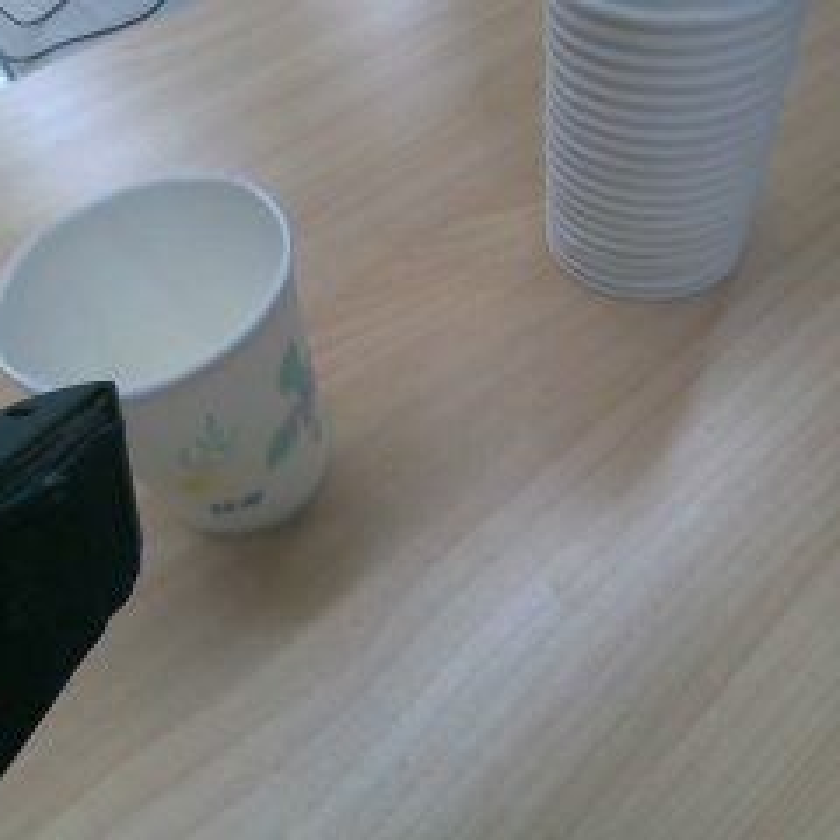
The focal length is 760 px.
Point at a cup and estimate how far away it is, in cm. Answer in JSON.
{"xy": [145, 295], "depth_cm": 21.4}
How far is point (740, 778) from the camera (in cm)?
17.5
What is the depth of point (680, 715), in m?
0.184
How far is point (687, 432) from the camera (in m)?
0.232
